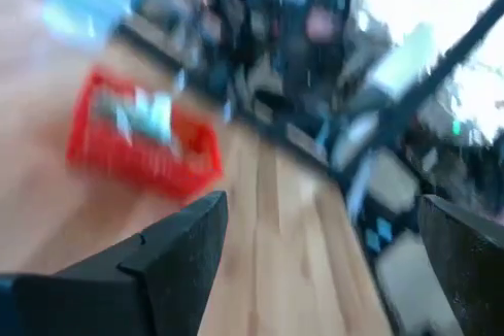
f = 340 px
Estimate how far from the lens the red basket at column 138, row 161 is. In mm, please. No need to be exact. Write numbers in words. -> three hundred fifty-two millimetres
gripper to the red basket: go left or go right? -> left
